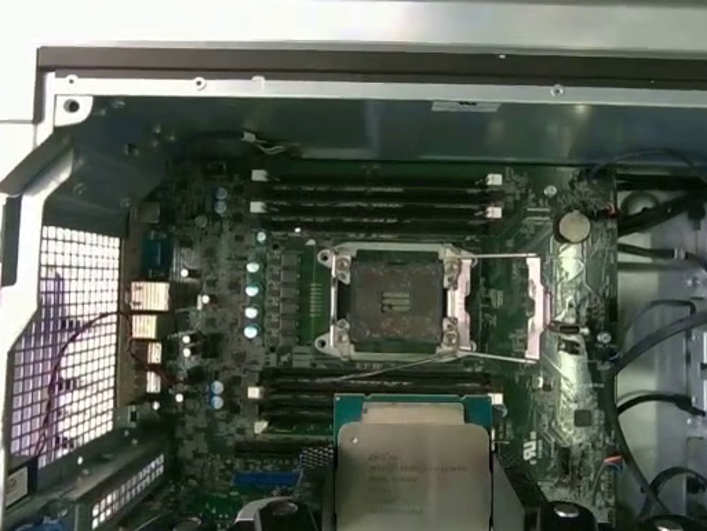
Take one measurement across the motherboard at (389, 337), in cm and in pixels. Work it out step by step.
Physical size ≈ 30.0 cm
Edge pixels: (131, 340), (612, 335)
Size in pixels = √((612 − 131)² + (340 − 335)²) = 481 px
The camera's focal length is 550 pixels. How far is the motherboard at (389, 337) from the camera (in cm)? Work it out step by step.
Depth = focal length × physical size / size in pixels = 550 × 30.0 / 481 = 34.3 cm
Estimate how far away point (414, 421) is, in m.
0.153
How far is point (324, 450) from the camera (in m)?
0.149
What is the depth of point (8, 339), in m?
0.208
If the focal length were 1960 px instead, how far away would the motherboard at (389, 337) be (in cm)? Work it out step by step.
Depth = focal length × physical size / size in pixels = 1960 × 30.0 / 481 = 122.2 cm
